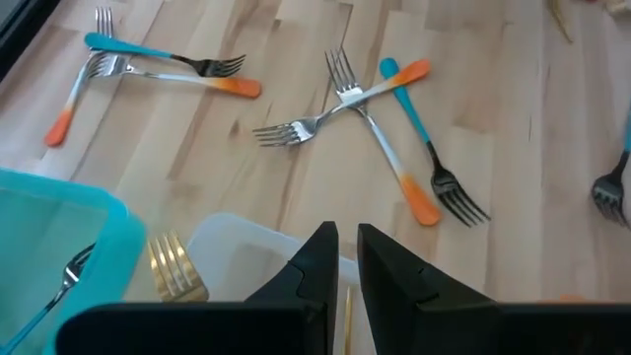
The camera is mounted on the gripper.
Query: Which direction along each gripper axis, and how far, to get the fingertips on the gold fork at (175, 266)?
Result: Left: 10.5 centimetres, then down: 7.0 centimetres, then forward: 8.2 centimetres.
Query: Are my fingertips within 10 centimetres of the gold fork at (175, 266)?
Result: No.
